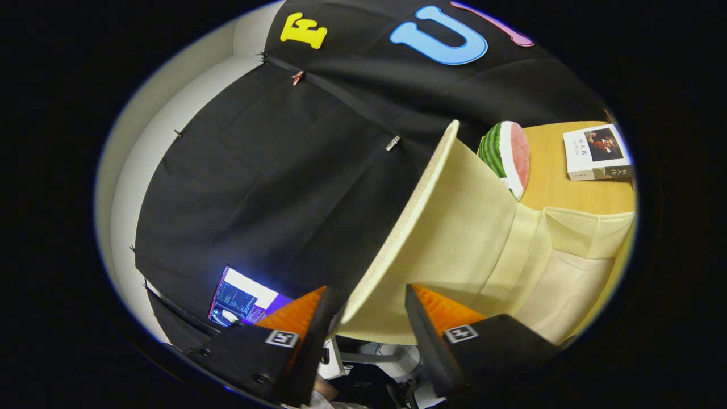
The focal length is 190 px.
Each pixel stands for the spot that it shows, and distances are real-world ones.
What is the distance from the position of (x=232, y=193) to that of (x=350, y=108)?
0.840 meters

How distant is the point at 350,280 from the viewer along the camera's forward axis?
0.938 metres

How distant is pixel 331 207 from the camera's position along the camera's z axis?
3.007 ft

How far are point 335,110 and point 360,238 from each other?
2.737 feet

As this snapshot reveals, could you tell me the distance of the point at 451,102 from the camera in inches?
23.97

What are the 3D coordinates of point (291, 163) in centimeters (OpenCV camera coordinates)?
(-38.4, -27.2, 84.3)

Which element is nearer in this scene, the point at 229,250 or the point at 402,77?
the point at 402,77

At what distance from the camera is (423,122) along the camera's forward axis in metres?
0.807

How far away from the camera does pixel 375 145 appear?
0.976m

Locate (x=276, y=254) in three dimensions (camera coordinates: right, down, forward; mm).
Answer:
(-458, 245, 825)

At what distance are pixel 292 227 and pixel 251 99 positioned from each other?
930mm

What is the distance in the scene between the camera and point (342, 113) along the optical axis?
0.918 meters

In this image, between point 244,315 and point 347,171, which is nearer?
point 244,315

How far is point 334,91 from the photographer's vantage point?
2.845 ft

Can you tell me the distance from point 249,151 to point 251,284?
28.83 inches

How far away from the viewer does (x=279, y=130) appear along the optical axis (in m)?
0.825

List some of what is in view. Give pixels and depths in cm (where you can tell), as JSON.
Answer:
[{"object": "watermelon-slice cushion", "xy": [505, 156], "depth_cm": 36.2}, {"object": "wooden table", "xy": [556, 193]}, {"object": "white book", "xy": [596, 152]}, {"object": "lit monitor", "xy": [244, 299], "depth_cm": 54.3}, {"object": "cream storage box lid", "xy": [454, 227]}]

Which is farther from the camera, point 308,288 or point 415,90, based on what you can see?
point 308,288
